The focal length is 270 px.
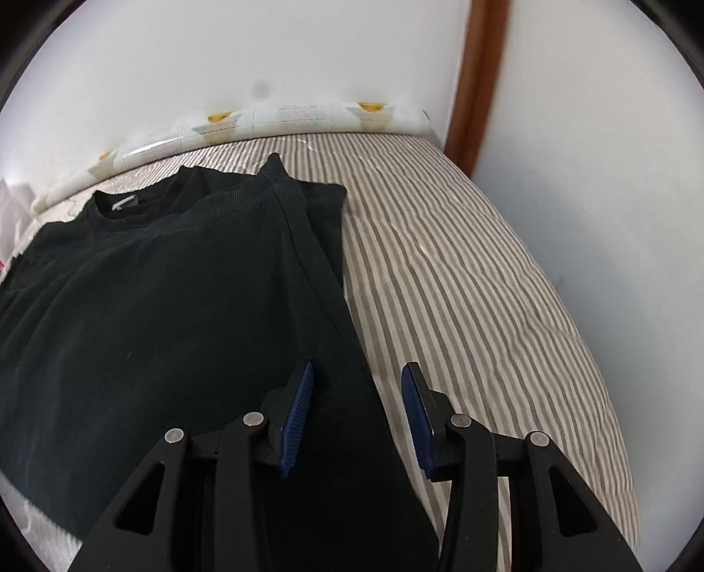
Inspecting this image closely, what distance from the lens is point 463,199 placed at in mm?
288

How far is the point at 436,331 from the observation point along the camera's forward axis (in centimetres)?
16.7

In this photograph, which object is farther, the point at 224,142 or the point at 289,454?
the point at 224,142

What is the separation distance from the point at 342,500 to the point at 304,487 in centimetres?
1.7

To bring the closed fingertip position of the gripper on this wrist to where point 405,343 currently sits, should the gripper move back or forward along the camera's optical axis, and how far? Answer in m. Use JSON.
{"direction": "forward", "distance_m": 0.031}

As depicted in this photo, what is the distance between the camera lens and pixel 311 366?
0.122 meters

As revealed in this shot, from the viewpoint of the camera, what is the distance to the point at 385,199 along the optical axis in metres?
0.265

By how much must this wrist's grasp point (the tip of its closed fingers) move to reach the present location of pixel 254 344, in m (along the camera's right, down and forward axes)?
(-0.054, -0.013, 0.005)

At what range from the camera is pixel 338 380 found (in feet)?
0.411

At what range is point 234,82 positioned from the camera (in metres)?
0.318

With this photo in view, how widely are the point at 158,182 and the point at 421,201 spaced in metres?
0.326

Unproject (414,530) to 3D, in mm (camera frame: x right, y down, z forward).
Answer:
(26, 101, 85)

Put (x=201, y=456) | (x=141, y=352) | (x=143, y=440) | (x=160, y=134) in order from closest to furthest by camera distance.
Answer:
(x=201, y=456), (x=143, y=440), (x=141, y=352), (x=160, y=134)

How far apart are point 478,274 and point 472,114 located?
1.276ft

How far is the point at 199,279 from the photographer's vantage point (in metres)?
0.150

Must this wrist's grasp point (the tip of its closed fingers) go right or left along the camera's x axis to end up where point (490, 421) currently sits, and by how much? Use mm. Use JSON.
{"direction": "right", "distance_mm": 76}

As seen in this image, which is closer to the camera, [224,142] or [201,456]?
[201,456]

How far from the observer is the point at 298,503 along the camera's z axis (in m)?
0.090

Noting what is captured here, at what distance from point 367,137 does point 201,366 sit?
0.422 meters

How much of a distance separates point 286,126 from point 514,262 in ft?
1.262

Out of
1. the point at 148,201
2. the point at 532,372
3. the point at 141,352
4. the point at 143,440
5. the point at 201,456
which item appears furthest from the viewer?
the point at 148,201

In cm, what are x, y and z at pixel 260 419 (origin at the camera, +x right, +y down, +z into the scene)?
(-3.0, 3.8, 7.6)

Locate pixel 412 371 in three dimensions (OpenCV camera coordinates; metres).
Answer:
(0.024, 0.030, 0.109)

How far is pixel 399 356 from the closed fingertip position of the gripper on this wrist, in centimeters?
3.5

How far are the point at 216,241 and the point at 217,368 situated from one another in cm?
9.1

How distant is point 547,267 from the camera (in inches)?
13.31

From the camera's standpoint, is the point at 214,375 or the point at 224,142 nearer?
the point at 214,375
